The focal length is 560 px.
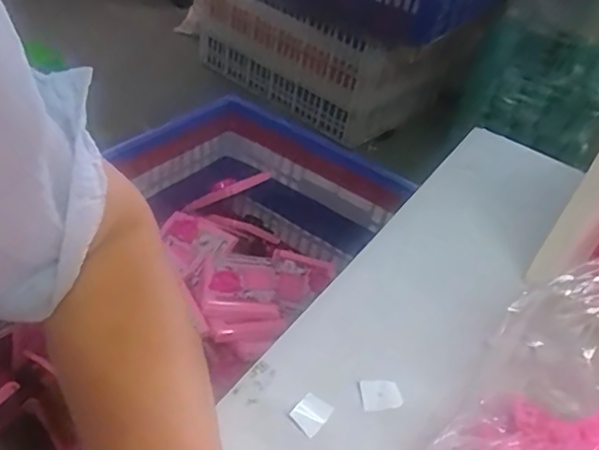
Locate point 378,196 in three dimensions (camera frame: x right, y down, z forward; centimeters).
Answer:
(15.4, -5.5, 109.9)

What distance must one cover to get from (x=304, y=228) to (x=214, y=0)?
124.2 cm

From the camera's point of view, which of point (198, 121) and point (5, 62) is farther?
point (198, 121)

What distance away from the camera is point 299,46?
6.062ft

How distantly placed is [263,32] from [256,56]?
97 mm

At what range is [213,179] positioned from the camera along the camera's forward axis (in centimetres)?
118.9

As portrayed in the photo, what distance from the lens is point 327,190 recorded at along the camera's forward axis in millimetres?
1153

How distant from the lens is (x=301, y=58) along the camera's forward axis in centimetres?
190.0

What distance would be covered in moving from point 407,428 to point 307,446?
0.066 metres

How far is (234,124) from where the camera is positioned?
47.73 inches

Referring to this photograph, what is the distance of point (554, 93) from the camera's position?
1723 millimetres

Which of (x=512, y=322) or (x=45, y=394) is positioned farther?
(x=45, y=394)

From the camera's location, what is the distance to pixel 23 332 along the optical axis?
2.908ft

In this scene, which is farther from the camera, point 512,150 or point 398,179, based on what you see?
point 398,179

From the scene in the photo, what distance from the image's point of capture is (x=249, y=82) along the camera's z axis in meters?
2.138

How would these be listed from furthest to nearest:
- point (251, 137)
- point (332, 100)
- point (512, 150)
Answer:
1. point (332, 100)
2. point (251, 137)
3. point (512, 150)

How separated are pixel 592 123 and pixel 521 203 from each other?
1.317 m

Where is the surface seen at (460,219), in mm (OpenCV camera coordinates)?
(166, -6, 583)

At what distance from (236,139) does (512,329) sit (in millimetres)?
894

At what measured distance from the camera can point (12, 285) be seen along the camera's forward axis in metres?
0.268

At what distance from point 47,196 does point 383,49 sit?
1473mm

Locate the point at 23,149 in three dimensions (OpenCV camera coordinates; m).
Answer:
(-0.120, -0.033, 0.240)

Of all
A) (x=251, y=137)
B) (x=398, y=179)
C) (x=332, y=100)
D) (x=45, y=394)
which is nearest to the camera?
(x=45, y=394)
